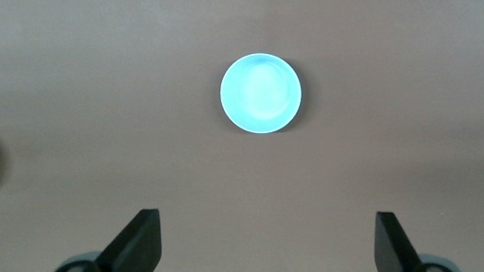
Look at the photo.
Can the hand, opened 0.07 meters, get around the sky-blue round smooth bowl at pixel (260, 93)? no
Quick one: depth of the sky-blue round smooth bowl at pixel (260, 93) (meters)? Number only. 0.581
